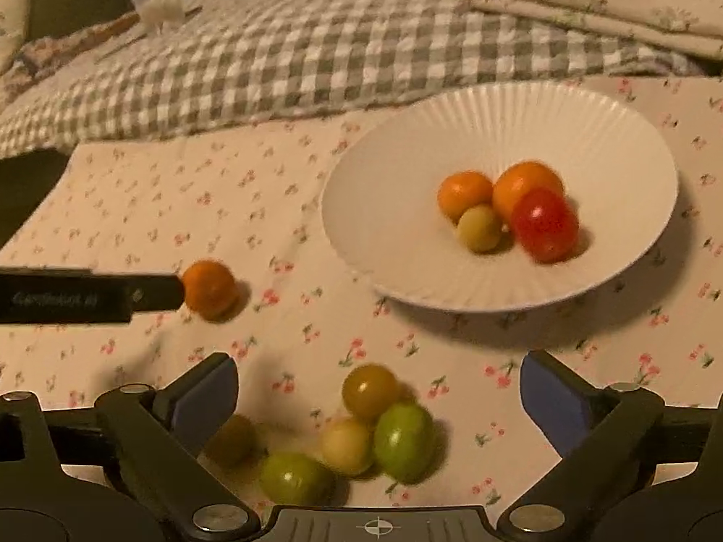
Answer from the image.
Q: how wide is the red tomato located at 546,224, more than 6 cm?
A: No.
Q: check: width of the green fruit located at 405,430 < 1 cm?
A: No.
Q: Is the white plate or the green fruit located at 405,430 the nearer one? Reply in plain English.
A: In the depth comparison of the white plate and the green fruit located at 405,430, the closer one is the green fruit.
